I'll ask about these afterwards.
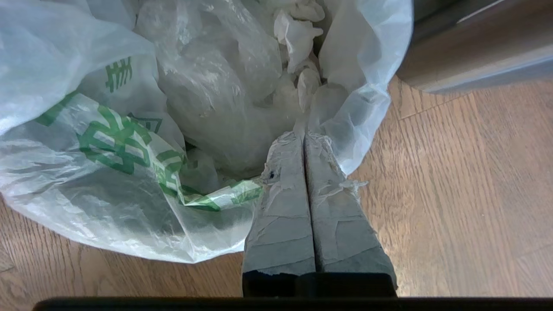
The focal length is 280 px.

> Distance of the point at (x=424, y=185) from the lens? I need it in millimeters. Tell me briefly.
483mm.
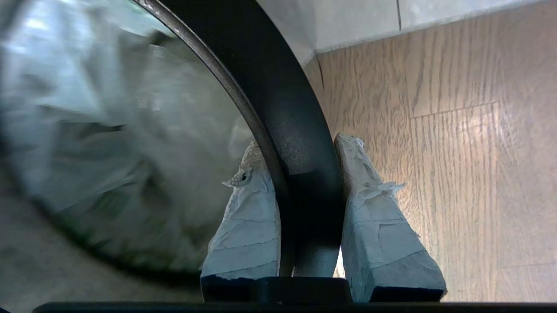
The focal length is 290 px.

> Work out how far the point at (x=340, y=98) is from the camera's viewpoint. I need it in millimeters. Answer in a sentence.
It's 482mm away.
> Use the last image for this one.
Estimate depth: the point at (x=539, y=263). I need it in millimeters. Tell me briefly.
Depth: 507mm.
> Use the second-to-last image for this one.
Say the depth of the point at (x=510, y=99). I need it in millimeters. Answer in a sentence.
The depth is 479mm.
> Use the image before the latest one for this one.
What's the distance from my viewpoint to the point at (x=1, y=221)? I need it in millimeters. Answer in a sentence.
Its depth is about 452mm.
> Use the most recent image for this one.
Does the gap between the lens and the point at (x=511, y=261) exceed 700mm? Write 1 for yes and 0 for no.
0
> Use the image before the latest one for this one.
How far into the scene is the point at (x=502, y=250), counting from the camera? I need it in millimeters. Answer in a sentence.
Its depth is about 502mm.
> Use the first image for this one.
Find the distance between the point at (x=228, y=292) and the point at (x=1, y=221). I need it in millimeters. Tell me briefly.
390mm
